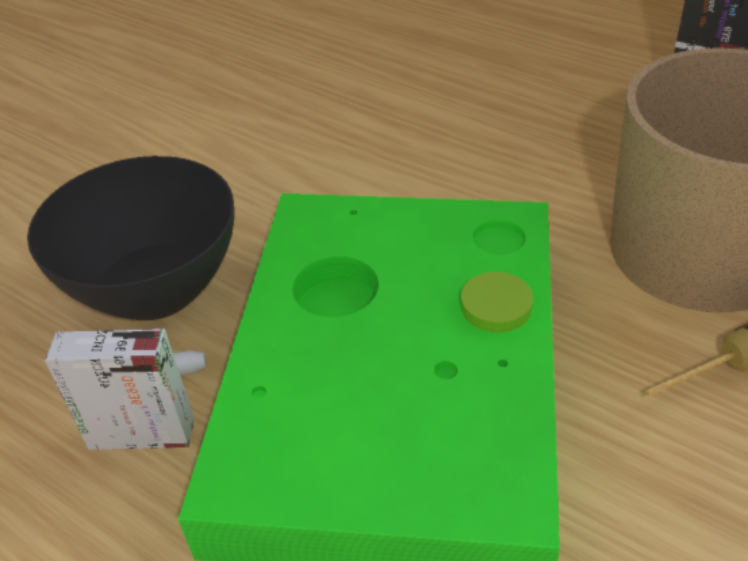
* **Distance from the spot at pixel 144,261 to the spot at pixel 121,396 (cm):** 12.9
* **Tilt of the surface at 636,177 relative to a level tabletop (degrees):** 88
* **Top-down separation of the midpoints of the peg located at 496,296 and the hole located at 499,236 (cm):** 5.1
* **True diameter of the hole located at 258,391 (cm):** 0.7
